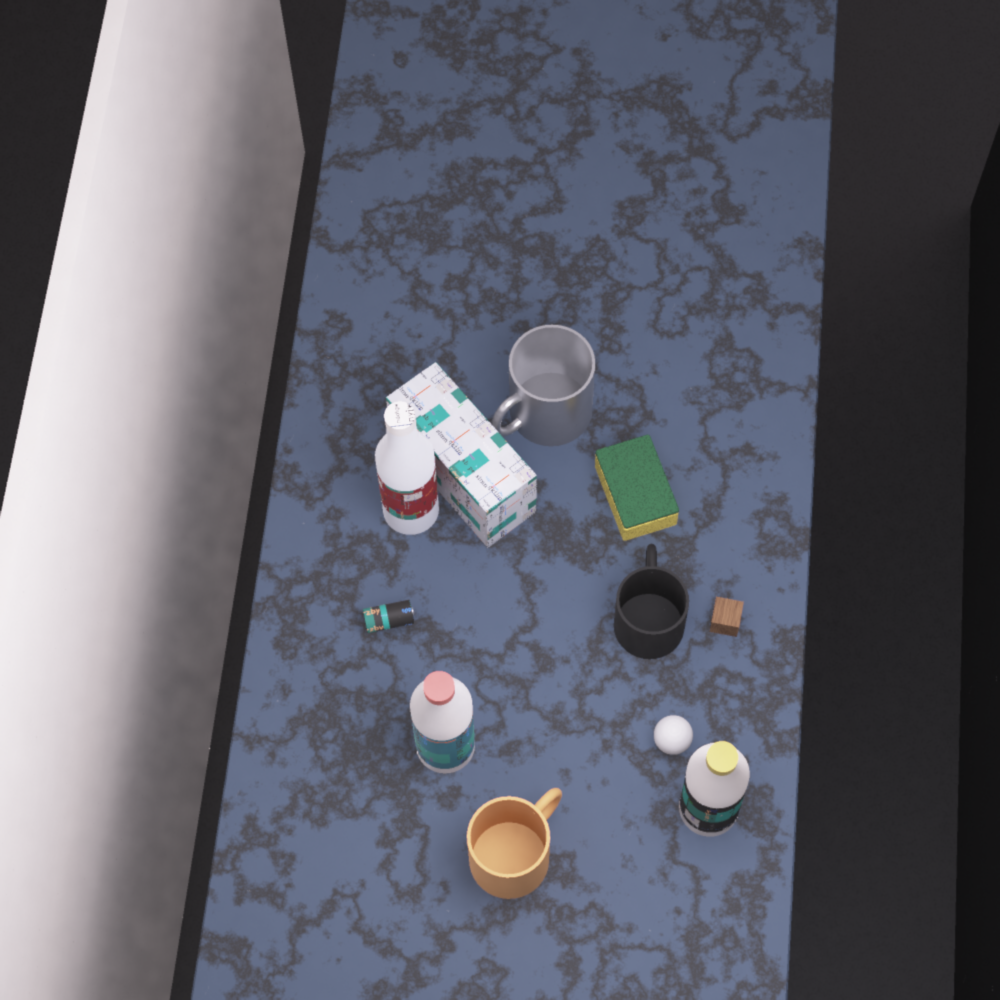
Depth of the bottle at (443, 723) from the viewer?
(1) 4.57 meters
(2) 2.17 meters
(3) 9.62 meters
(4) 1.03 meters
2
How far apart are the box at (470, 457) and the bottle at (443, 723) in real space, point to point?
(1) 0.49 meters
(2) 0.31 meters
2
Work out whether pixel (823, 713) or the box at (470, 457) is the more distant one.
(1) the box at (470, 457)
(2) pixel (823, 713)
2
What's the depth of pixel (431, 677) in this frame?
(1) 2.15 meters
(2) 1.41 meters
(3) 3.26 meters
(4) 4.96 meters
1
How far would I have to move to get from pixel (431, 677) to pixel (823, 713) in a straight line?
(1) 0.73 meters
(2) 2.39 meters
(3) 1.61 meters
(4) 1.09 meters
4
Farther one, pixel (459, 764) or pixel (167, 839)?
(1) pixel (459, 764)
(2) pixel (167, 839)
2
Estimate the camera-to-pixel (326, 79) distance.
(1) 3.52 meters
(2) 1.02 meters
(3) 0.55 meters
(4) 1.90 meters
1
